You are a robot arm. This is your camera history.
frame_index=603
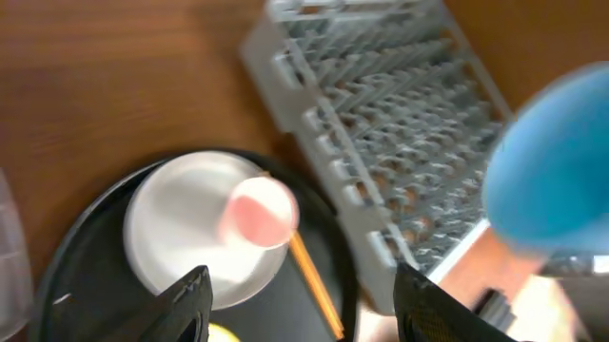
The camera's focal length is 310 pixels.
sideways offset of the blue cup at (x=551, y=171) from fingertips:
Right: 0.106 metres.
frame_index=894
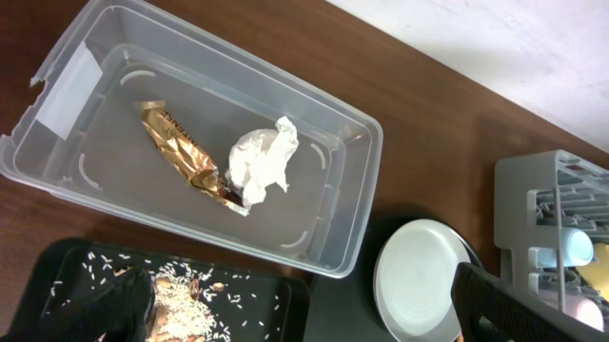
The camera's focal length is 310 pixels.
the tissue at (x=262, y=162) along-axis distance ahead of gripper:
0.256 metres.
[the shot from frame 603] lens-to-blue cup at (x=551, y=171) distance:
0.130 metres.
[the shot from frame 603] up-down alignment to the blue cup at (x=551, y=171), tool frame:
Up: 0.015 metres.
